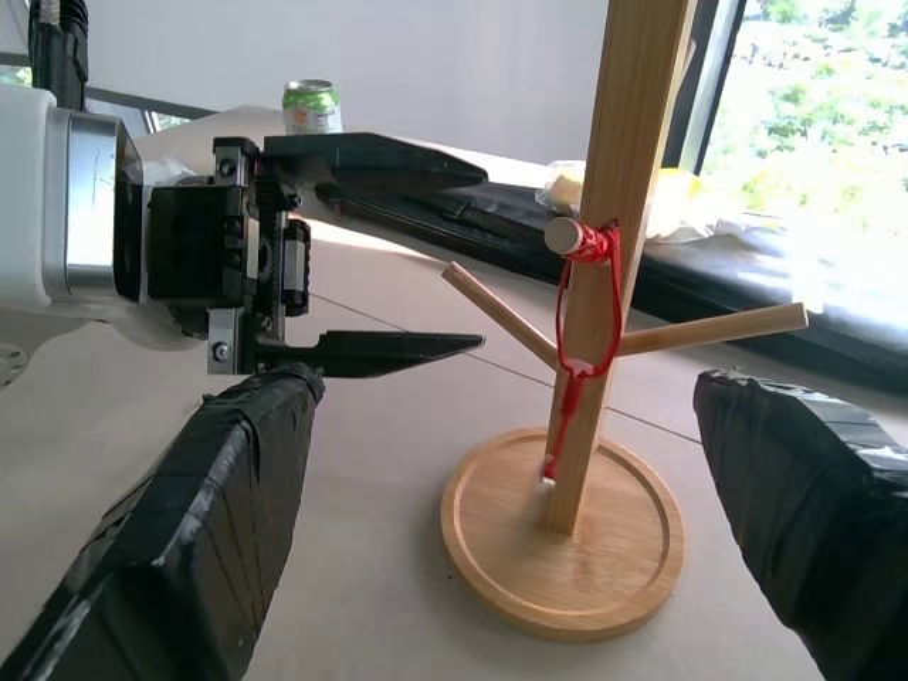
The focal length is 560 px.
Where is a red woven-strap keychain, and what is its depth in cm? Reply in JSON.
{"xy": [600, 244], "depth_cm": 18.5}
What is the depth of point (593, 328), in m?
0.211
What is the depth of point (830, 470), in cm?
6.6
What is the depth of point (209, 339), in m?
0.175
